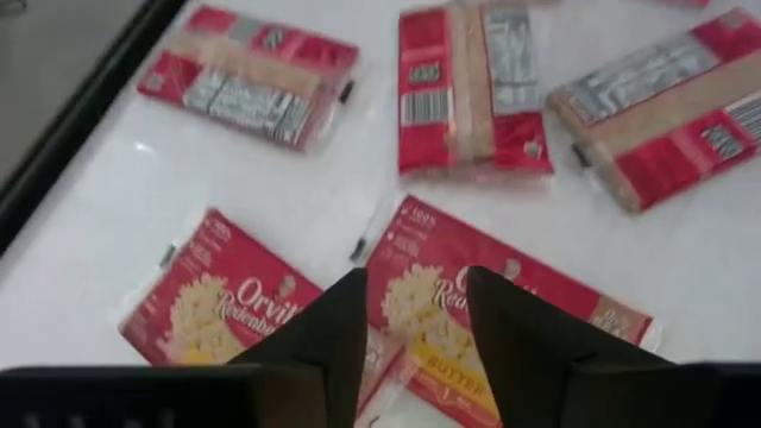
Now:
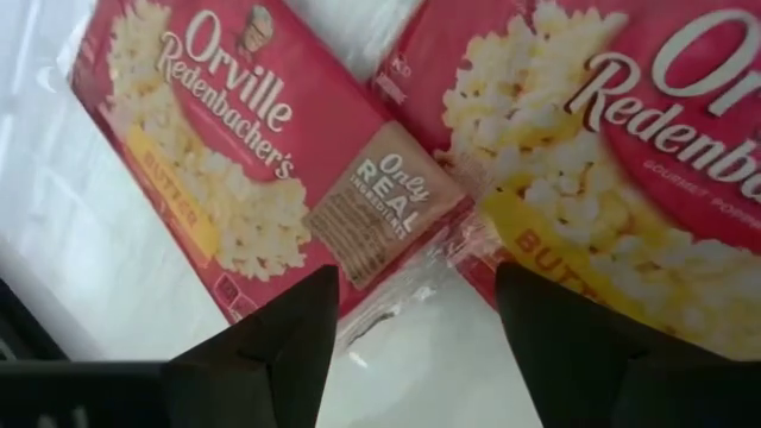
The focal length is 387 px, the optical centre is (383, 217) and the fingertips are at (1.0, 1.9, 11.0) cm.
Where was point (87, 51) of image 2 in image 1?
[149, 306]
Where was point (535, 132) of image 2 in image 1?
[423, 312]
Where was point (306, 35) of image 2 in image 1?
[313, 286]
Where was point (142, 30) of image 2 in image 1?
[204, 291]
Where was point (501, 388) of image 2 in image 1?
out of view
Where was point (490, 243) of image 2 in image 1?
[415, 366]
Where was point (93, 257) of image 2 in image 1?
out of view
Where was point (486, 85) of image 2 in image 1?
[399, 296]
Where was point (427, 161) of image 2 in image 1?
[381, 333]
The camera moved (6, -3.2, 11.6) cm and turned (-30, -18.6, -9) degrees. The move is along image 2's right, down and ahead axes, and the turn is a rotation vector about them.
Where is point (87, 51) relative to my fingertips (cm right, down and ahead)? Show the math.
Match in image 1: (149, 306)
Lens distortion: small
Corrected for the turn = (149, 306) rotated by (30, 18.6, 9) degrees = (299, 73)
Parallax in x = 299 − 87 = 212 px
Pixels from centre = 299 − 383 = -84 px
Depth = (focal length × move right − pixels from centre × move ahead) ÷ parallax = (387 × 6 − (-84) × 11.6) ÷ 212 = (2322 − (-974.4)) ÷ 212 = 3296.4 ÷ 212 = 15.5 cm
Right of the camera ≈ -12.0 cm
Down from the camera ≈ -6.8 cm
From the fingertips = (right, down, depth) − fingertips = (-12.0, -6.8, 15.5) − (1.0, 1.9, 11.0) = (-13.0, -8.7, 4.5) cm
If I closed now, would that point be between the fingertips? no
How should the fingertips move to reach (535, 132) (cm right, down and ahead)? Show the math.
Match in image 1: (423, 312)
Lens distortion: small
Corrected for the turn = (423, 312) rotated by (30, 18.6, 9) degrees = (562, 119)
Parallax in x = 562 − 535 = 27 px
Pixels from centre = 562 − 383 = 179 px
Depth = (focal length × move right − pixels from centre × move ahead) ÷ parallax = (387 × 6 − 179 × 11.6) ÷ 27 = (2322 − 2076.4) ÷ 27 = 245.6 ÷ 27 = 9.1 cm
Right of the camera = (x − centre x) × depth ÷ focal length = (535 − 383) × 9.1 ÷ 387 = 3.6 cm
Down from the camera = (y − centre y) × depth ÷ focal length = (132 − 217) × 9.1 ÷ 387 = -2.0 cm
From the fingertips = (right, down, depth) − fingertips = (3.6, -2.0, 9.1) − (1.0, 1.9, 11.0) = (2.6, -3.9, -1.9) cm
If I closed now, would that point be between the fingertips? no
